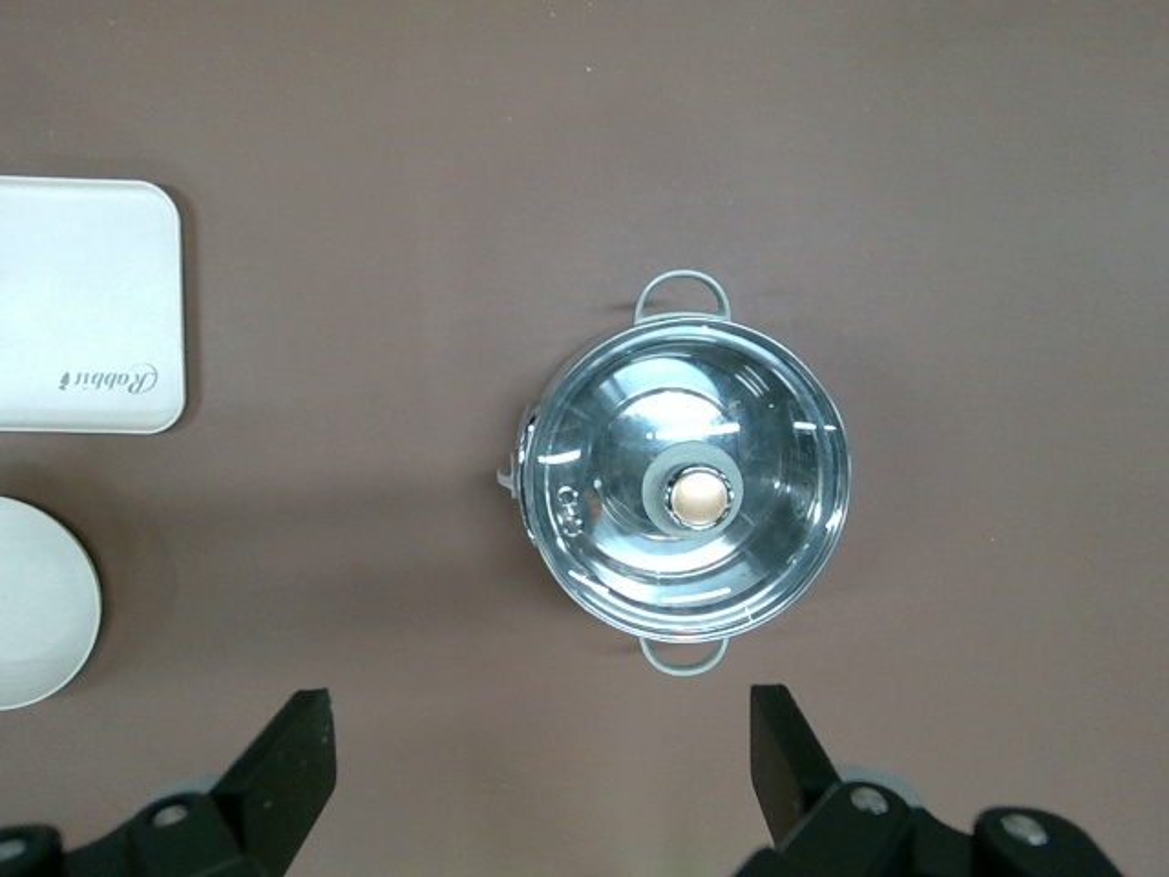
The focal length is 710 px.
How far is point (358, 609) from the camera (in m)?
0.660
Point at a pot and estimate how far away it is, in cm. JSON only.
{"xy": [676, 475], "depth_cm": 47.3}
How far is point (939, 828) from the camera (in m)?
0.106
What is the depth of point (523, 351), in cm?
63.6
